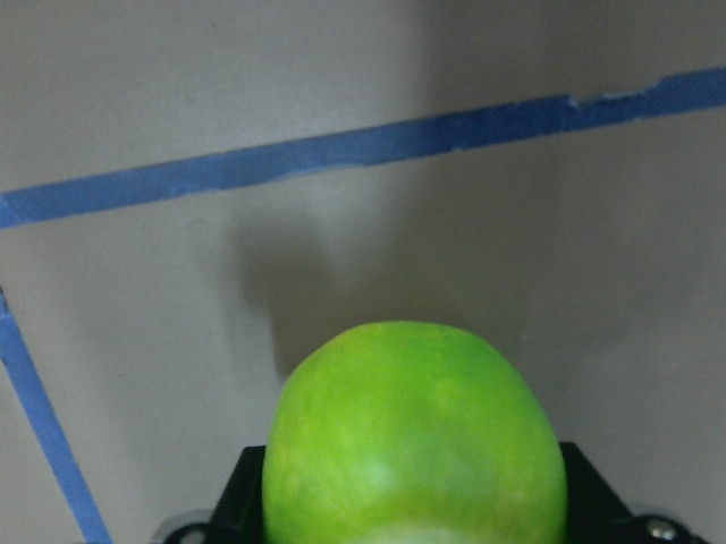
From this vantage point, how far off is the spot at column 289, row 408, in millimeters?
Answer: 137 mm
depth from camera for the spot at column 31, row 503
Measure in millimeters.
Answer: 191 mm
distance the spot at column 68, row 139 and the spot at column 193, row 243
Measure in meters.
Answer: 0.04 m
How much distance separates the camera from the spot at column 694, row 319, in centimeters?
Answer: 16 cm
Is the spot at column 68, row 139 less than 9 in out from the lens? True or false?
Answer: true
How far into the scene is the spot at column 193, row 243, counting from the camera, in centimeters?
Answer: 15 cm
